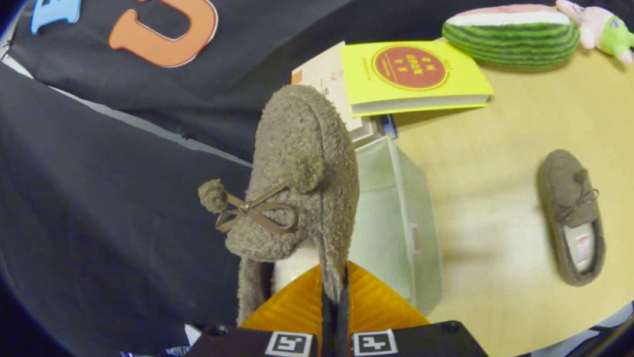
Looking through the camera, the point at (189, 128) is about 883 mm away.
Taking depth into account, the point at (428, 266) and the point at (142, 79) are 947 mm apart.
The distance from the camera to the point at (443, 156) is 418 mm.
The front-to-back separation from the point at (142, 79) back to the point at (211, 261) is 322 mm.
Measured in 3D, the distance from the point at (443, 156) to the point at (189, 128) is 889 mm.
In camera coordinates, the point at (200, 1) has a depth of 414 mm.
Straight-line distance, the point at (200, 1) to the point at (211, 261): 1051 mm.
In camera coordinates, the point at (522, 283) has a depth of 250 mm.
